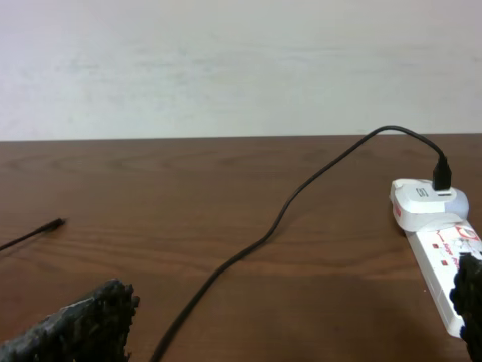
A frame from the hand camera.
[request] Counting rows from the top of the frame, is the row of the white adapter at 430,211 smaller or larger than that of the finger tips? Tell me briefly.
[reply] The row number is smaller for the white adapter at 430,211.
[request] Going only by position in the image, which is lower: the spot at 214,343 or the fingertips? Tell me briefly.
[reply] The spot at 214,343 is lower in the image.
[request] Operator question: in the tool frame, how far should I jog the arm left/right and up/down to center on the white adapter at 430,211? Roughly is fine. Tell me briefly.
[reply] Shift 14 cm right and 9 cm down.
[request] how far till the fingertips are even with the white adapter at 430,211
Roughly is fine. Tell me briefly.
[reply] The white adapter at 430,211: 20 cm.
